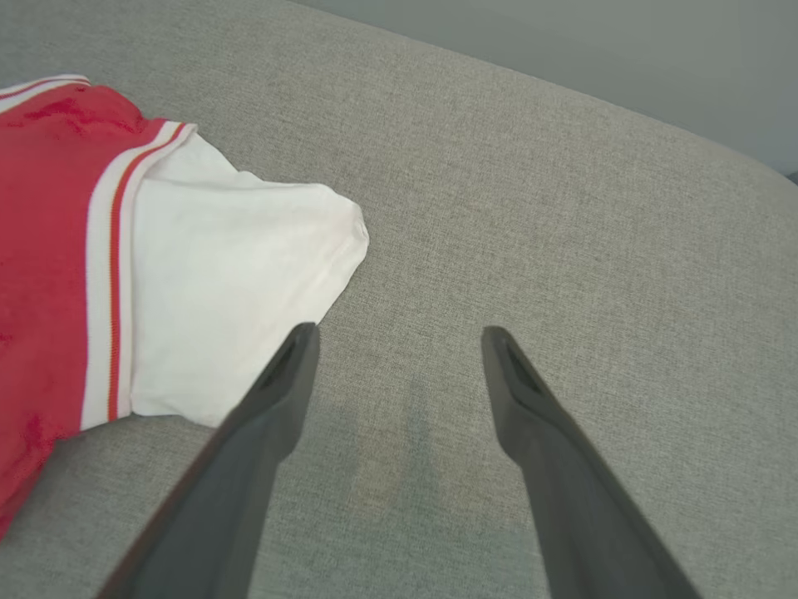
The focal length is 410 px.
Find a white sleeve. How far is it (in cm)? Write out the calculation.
Pixel: (249, 244)
Edges: (175, 413), (267, 182)
Size in pixels = √((267 - 175)² + (413 - 182)²) = 249 px
True size ≈ 11.7 cm
Distance = focal length × true size / size in pixels = 410 × 11.7 / 249 = 19.3 cm
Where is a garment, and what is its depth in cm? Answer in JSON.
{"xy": [91, 273], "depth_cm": 16.8}
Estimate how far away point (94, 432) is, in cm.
17.8
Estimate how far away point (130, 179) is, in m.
0.18
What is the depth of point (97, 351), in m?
0.17
